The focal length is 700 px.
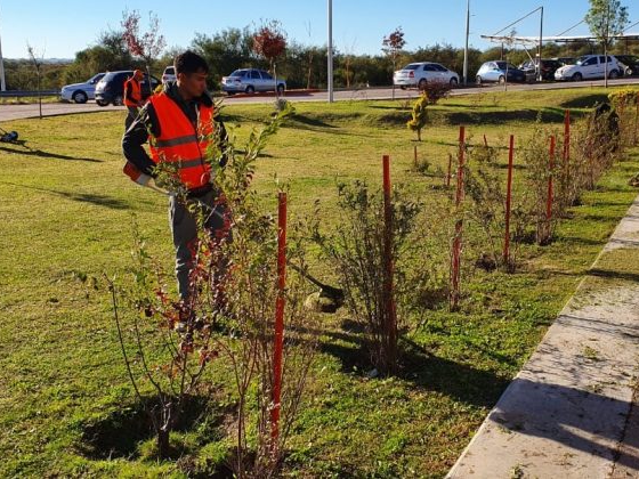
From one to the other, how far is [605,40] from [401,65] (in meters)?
14.4

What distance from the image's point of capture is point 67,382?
4046 mm

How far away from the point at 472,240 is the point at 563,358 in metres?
3.20

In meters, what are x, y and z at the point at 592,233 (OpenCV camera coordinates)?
(2.94, -0.07, 7.45)

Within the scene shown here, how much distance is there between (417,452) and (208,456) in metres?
0.96

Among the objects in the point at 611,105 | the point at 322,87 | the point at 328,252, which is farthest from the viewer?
the point at 322,87

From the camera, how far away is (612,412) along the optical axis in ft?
11.4

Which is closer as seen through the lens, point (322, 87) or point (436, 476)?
point (436, 476)

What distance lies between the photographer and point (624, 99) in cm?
1524

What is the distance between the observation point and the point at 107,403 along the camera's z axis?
3775 millimetres

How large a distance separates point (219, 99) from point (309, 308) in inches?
51.3

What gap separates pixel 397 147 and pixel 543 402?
12898 millimetres

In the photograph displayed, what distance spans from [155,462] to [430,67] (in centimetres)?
3454

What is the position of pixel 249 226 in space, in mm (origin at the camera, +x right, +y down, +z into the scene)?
(-258, -48, 2609)

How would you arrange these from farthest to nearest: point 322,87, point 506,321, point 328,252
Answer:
1. point 322,87
2. point 506,321
3. point 328,252

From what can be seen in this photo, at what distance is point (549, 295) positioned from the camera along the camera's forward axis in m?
5.42

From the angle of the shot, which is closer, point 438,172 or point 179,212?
point 179,212

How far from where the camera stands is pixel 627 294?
17.4 ft

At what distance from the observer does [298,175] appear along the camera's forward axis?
12.2 m

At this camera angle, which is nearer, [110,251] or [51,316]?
[51,316]

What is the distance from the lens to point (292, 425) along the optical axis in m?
3.50

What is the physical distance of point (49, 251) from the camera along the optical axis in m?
7.06

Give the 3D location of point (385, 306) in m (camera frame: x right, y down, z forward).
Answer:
(0.38, 0.39, 4.09)
